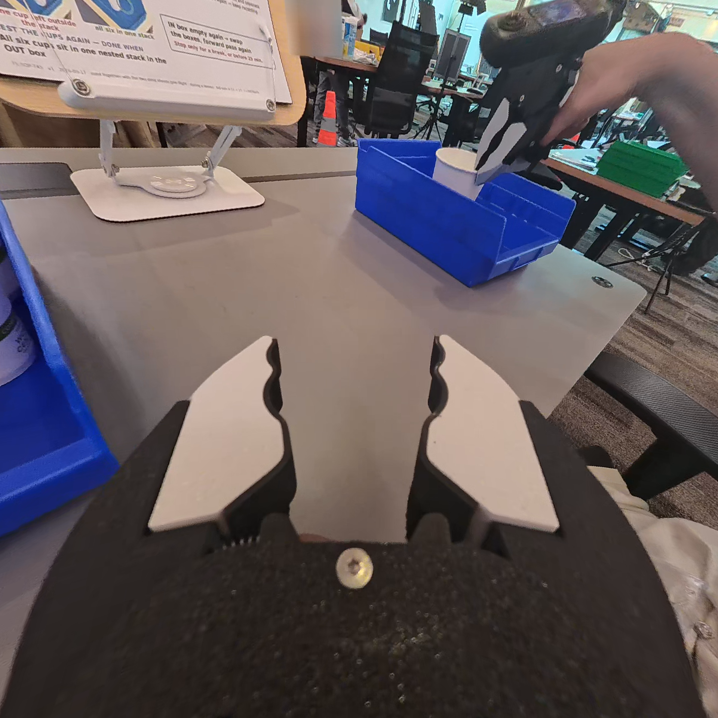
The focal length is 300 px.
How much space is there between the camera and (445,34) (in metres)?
2.608

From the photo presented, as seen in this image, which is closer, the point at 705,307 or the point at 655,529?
the point at 655,529

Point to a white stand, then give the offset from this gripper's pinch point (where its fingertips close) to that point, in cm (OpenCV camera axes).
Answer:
(167, 186), offset (-27.5, -23.9, 29.1)

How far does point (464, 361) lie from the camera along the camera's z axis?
0.351 feet

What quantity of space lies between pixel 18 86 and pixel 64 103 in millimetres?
28

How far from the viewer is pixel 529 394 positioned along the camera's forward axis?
0.999ft

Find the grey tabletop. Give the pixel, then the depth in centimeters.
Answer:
(310, 272), 37.9 centimeters

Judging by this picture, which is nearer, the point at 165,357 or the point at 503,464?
the point at 503,464

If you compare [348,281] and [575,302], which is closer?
[348,281]

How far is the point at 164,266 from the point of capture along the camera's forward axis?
1.094ft

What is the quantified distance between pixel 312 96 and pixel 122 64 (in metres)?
5.207

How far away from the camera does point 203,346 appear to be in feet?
0.880

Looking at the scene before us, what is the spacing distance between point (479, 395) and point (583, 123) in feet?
1.438

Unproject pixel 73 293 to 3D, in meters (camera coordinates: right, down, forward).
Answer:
(-0.267, -0.061, 0.282)

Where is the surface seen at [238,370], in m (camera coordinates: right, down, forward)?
(-0.041, 0.004, 0.102)

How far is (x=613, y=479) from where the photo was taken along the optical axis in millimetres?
387

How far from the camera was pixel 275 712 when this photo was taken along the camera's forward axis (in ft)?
0.119

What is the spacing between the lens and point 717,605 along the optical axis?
229 mm

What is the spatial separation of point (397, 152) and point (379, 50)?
305.2cm
